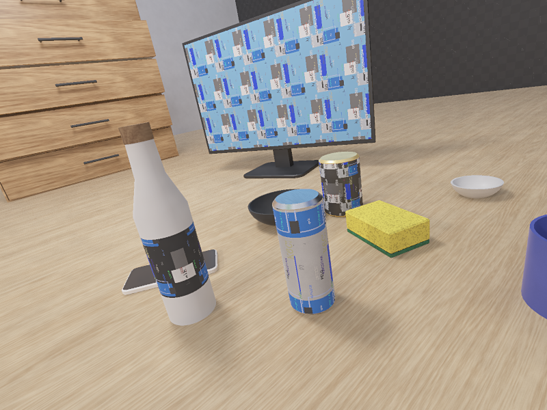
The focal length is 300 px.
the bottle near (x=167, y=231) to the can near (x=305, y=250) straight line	14.5 cm
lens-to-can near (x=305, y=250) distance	30.4 cm
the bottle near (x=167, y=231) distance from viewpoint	31.8 cm
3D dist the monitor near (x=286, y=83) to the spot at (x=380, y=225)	58.4 cm
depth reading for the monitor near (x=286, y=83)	86.1 cm
